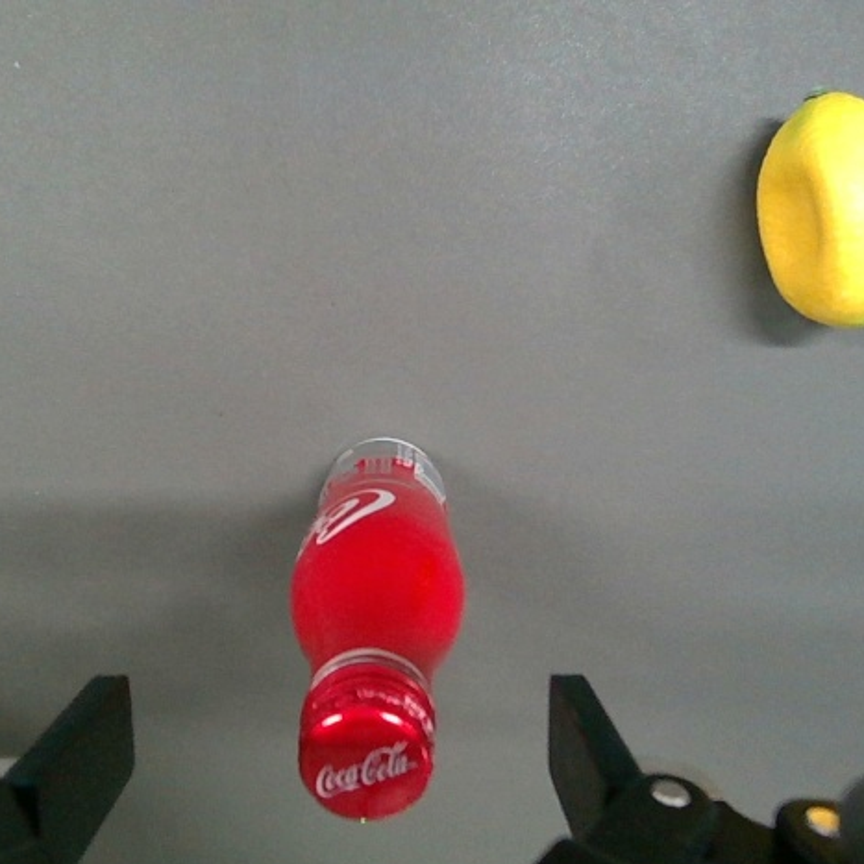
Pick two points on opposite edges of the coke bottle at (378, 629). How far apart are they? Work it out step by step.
Actual size ≈ 4.3 cm
Edges: (295, 629), (459, 629)
Size in the image = 459 − 295 = 164 px
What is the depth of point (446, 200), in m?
0.291
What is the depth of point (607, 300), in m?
0.299
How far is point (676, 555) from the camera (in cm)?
32.2
